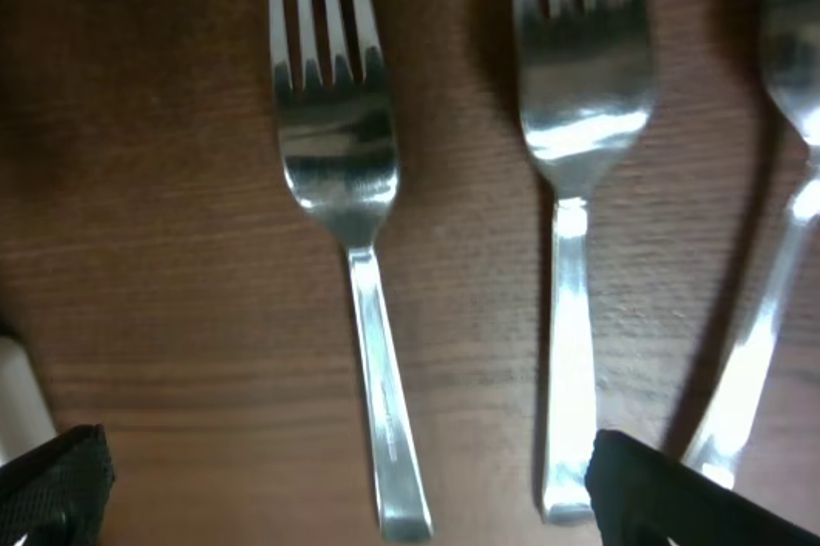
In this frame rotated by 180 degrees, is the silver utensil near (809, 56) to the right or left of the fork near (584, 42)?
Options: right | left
left
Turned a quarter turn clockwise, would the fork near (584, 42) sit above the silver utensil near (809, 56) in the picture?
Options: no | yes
yes
